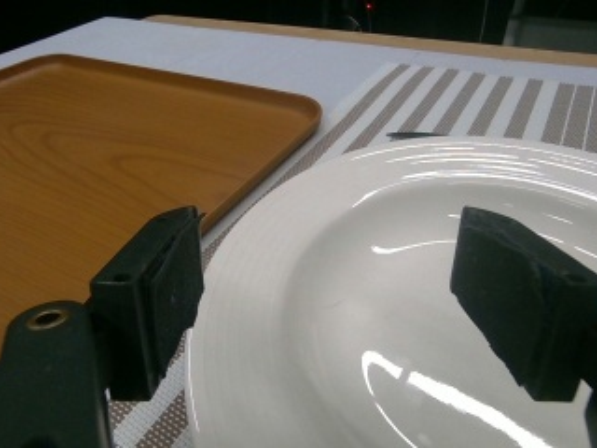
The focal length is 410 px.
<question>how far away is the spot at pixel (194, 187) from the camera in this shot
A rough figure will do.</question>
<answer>25 centimetres</answer>
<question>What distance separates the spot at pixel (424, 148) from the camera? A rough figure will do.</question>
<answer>21 centimetres</answer>
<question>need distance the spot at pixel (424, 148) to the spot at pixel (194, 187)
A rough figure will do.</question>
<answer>14 centimetres</answer>
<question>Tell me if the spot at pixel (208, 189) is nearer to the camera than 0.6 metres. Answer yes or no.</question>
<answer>Yes</answer>
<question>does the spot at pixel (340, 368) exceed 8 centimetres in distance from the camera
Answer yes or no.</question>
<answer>Yes</answer>
